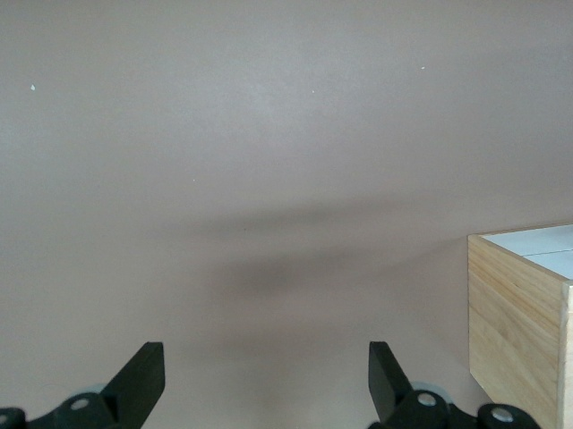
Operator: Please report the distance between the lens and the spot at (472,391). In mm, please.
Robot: 622
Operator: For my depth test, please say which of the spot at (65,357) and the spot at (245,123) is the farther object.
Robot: spot at (65,357)
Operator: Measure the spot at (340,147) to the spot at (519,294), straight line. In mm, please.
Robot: 316
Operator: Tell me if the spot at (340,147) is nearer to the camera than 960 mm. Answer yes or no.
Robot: Yes
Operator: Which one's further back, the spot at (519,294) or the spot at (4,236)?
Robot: spot at (4,236)
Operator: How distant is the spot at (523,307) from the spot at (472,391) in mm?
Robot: 265
